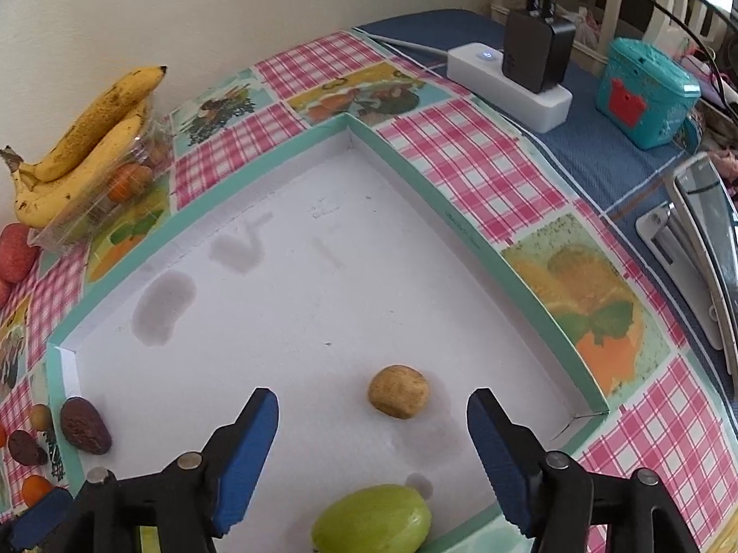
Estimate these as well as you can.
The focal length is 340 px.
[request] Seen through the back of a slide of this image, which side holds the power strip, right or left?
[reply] left
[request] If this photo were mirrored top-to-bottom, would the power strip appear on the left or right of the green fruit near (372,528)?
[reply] right
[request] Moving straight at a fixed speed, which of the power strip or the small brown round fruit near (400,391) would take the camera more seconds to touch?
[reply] the power strip
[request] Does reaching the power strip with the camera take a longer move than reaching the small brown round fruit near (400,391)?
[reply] yes
